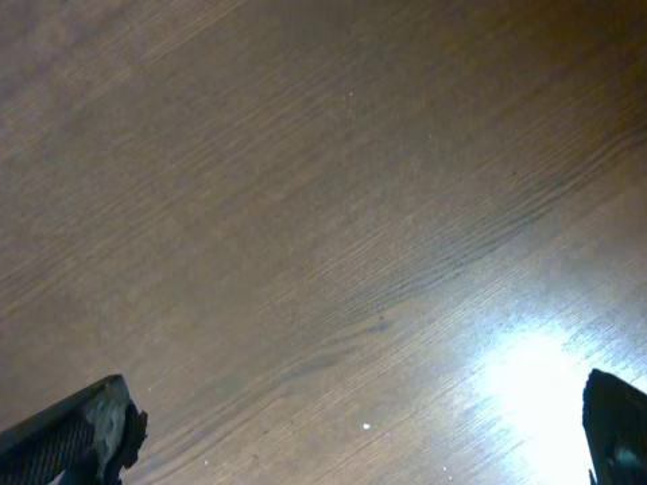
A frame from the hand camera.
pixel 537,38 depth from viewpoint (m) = 0.350
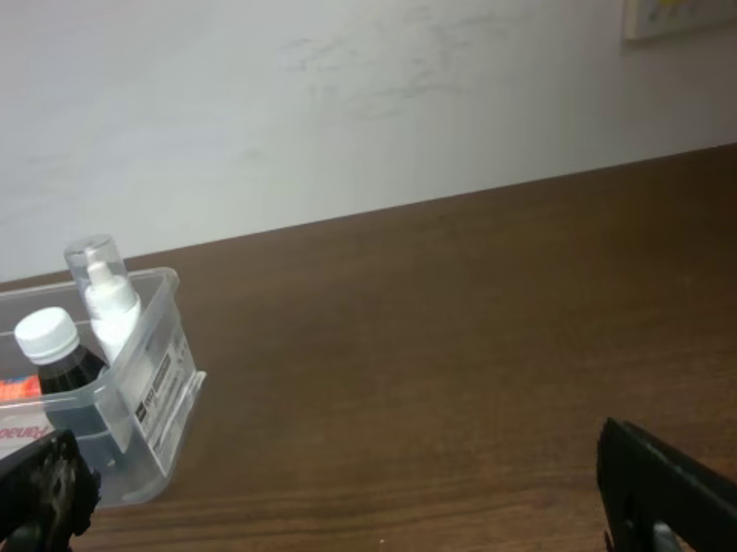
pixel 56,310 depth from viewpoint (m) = 0.278
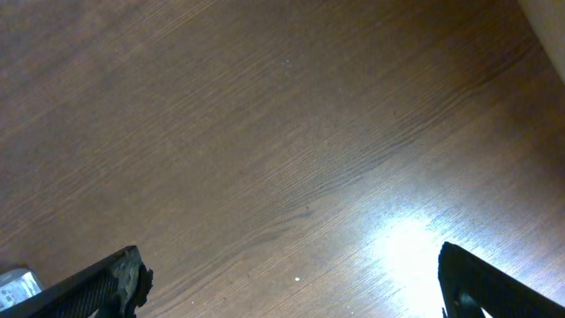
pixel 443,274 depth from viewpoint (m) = 0.090
